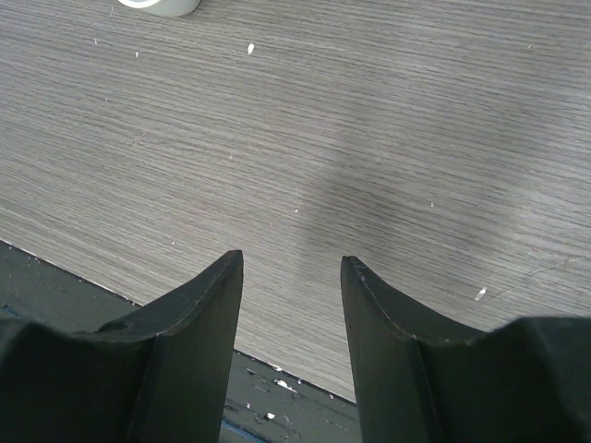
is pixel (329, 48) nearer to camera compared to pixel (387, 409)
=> Nope
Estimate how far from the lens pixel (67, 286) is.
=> About 11.4 inches.
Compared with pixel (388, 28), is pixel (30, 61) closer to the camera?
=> Nope
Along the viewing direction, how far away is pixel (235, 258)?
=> 5.4 inches or so.
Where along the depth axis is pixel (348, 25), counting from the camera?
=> Pixel (348, 25) sits about 7.4 inches away.
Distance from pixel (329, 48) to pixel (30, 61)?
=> approx 8.7 inches
